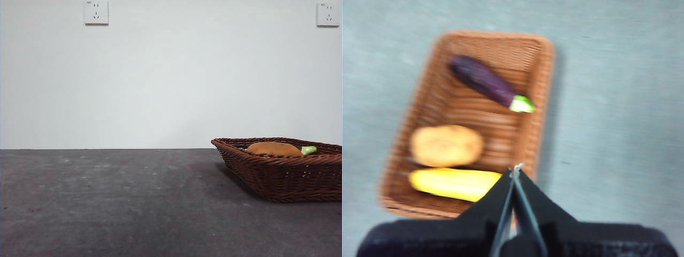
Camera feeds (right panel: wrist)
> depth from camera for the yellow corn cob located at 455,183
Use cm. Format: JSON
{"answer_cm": 31.3}
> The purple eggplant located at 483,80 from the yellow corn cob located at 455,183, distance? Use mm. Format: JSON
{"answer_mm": 159}
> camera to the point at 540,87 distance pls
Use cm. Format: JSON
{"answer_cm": 34.2}
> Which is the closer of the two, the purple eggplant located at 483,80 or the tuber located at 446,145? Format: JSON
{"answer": "tuber"}
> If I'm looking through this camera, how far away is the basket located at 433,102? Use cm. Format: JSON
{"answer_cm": 38.0}
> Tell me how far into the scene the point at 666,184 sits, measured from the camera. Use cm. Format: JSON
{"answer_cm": 34.2}
